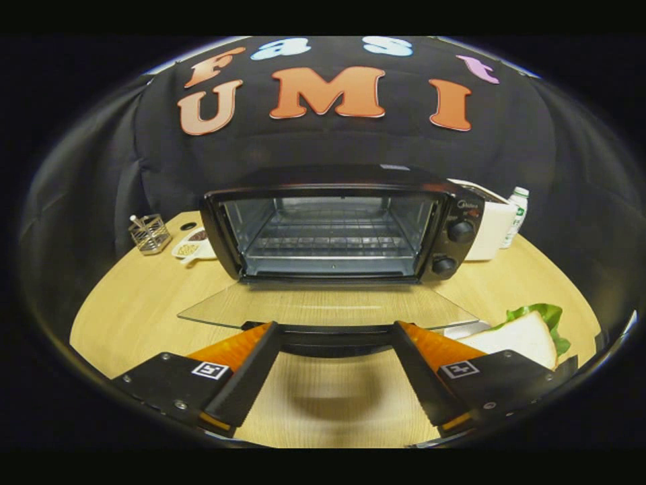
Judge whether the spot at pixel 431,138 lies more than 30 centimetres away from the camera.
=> Yes
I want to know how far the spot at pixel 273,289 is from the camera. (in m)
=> It's about 0.343 metres away.
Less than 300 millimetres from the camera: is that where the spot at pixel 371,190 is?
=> Yes
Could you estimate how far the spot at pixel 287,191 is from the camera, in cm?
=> Approximately 23.2 centimetres.
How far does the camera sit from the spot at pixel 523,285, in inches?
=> 11.5 inches or so.
